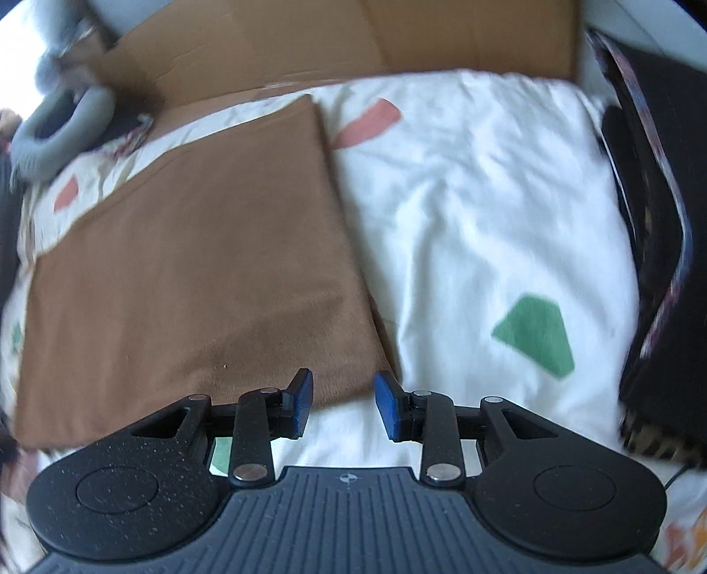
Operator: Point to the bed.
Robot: (464, 212)
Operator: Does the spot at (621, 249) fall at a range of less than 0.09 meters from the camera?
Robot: Nope.
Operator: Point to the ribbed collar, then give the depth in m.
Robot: I can't spot any ribbed collar.
